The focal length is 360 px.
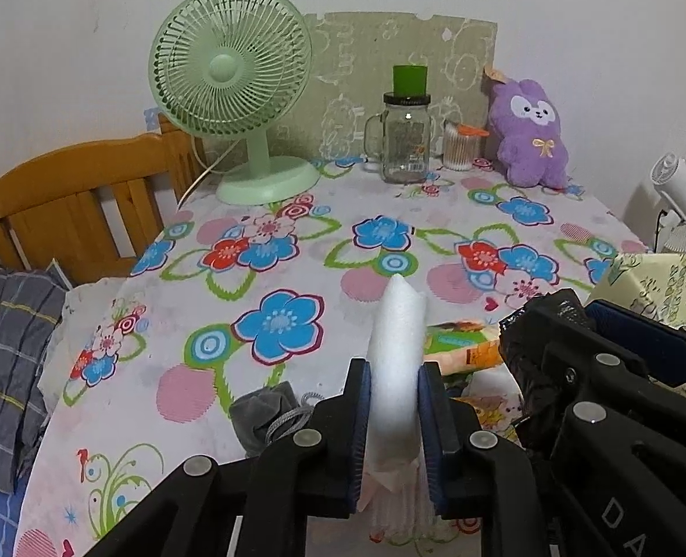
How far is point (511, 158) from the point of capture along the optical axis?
0.521 meters

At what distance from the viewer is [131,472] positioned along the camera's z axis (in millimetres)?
198

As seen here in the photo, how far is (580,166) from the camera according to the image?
2.109ft

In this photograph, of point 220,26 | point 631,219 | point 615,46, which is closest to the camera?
point 220,26

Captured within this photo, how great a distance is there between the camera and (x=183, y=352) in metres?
0.291

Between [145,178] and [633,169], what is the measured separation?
111.6cm

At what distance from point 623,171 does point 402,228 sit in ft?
2.168

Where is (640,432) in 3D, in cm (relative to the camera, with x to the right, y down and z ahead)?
(5.3, 2.9, 4.3)

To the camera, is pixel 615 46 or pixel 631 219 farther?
pixel 631 219

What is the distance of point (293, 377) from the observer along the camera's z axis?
0.870 ft

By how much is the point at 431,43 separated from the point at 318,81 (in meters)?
0.212

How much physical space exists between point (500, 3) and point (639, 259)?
55.9cm

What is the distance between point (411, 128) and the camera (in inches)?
19.22

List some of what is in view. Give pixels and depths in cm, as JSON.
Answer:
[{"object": "small grey drawstring pouch", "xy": [265, 415], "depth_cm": 18.2}, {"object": "flower-printed cloth", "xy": [329, 244], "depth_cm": 41.3}]

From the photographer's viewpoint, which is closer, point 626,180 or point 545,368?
point 545,368

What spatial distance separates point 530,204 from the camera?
0.474 meters

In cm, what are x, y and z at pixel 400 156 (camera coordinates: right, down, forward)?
(8.4, -18.4, 51.2)

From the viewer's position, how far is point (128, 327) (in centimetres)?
31.5
